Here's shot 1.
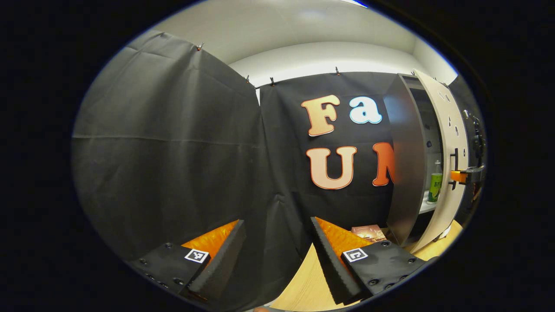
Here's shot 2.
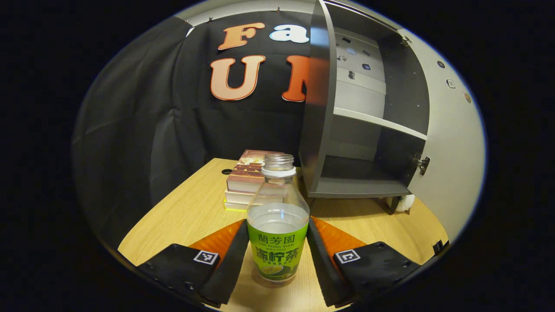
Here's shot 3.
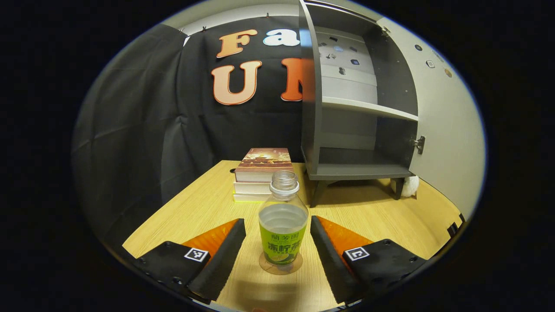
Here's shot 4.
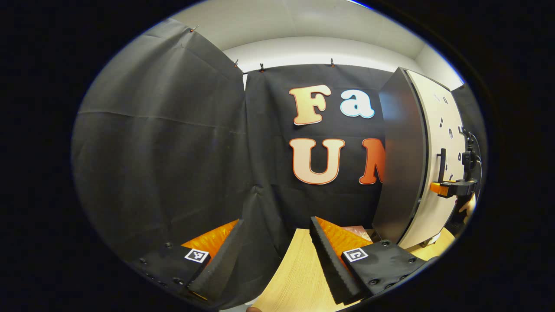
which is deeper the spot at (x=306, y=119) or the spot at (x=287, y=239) The spot at (x=287, y=239).
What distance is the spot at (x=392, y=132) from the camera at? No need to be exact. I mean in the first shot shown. 555 mm.
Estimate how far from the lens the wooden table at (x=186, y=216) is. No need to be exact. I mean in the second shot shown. 316 mm.
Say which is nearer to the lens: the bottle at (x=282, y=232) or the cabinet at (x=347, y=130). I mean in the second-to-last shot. The bottle.
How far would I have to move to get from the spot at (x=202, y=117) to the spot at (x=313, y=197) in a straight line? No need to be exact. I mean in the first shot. 892 mm.
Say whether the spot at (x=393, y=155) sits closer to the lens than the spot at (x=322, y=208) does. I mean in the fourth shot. Yes.
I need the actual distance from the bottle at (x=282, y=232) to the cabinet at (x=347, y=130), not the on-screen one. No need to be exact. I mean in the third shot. 550 mm.
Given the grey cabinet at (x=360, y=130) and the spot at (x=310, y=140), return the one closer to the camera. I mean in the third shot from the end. The spot at (x=310, y=140).
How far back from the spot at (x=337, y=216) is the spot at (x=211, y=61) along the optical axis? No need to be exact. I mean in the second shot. 199 mm.
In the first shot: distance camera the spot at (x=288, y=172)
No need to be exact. 1003 mm.
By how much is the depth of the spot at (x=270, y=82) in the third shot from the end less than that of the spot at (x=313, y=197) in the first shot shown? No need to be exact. 332 mm.
